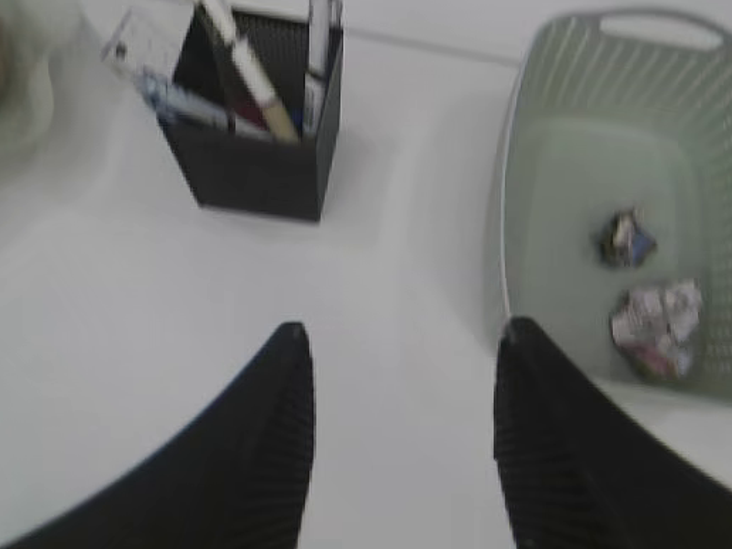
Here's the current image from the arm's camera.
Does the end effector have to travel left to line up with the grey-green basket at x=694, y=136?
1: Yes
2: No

2

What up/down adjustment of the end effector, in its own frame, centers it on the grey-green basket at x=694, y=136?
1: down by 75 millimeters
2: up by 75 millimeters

1

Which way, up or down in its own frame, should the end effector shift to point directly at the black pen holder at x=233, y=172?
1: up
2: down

2

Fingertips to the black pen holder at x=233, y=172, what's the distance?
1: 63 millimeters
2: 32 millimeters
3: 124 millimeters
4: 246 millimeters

4

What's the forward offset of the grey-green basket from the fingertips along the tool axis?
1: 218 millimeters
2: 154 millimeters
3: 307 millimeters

3

